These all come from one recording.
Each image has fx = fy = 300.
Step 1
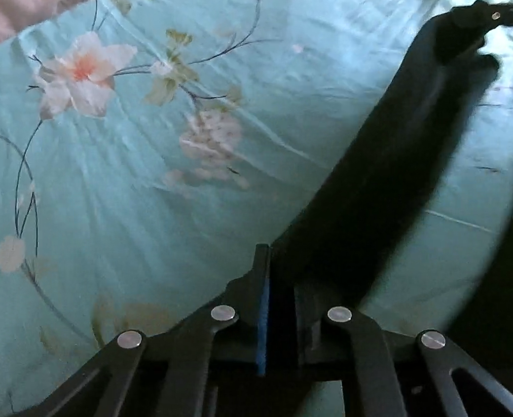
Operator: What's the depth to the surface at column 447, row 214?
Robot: 0.176 m.
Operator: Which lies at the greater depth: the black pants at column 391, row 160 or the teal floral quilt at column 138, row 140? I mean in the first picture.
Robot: The teal floral quilt.
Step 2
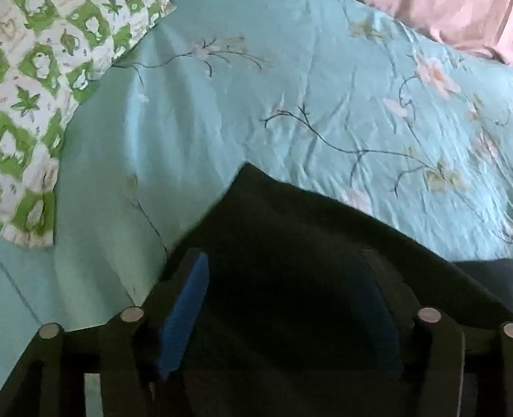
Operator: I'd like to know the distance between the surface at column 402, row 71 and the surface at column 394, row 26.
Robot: 0.113 m.
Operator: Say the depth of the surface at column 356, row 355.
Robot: 0.177 m.
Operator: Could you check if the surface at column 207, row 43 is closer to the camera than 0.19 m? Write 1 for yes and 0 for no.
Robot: 0
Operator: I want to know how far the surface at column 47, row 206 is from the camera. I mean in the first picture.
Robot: 0.189 m.
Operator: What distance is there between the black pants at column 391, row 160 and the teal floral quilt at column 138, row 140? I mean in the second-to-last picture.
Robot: 0.179 m.
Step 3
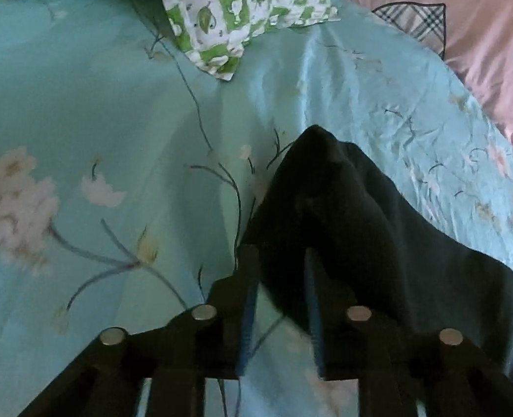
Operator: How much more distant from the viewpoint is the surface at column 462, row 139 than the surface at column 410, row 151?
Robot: 0.099 m.
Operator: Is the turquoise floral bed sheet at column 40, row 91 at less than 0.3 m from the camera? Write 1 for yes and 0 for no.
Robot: 1
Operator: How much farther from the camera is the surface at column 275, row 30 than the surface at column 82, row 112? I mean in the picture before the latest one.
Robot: 0.106 m.
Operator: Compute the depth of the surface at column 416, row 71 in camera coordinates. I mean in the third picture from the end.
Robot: 0.212 m.
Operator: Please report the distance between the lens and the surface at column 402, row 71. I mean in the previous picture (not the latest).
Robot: 0.394 m.
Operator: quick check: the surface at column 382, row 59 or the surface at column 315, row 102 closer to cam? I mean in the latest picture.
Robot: The surface at column 315, row 102.
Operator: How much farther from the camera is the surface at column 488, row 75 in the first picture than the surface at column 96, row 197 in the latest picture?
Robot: 0.064 m.
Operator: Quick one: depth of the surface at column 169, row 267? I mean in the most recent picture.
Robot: 0.152 m.
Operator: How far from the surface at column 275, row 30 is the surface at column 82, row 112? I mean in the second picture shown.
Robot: 0.259 m.
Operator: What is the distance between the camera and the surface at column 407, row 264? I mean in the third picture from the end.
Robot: 0.171 m.
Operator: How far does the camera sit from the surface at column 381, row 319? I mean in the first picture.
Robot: 0.164 m.
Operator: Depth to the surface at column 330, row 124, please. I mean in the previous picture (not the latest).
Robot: 0.299 m.
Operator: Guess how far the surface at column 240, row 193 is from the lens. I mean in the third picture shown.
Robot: 0.196 m.
